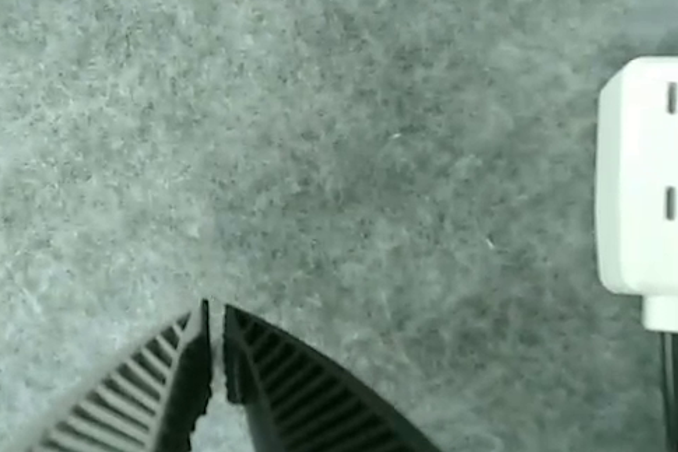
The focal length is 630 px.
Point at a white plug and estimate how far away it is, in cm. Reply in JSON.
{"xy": [663, 146], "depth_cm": 12.8}
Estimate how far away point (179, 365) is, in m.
0.102
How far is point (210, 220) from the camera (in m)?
0.163
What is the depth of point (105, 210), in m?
0.168
